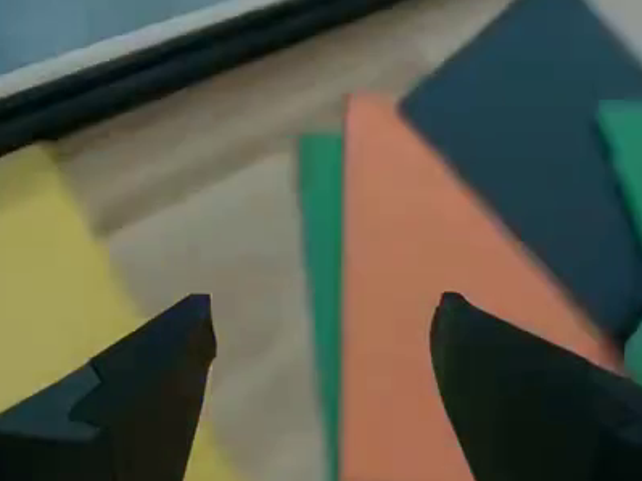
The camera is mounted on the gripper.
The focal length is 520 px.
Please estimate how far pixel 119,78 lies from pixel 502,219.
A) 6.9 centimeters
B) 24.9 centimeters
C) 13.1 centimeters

B

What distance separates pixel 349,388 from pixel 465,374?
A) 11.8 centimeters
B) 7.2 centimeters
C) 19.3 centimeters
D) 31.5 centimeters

C

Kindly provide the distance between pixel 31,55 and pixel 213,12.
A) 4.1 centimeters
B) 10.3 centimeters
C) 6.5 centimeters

B

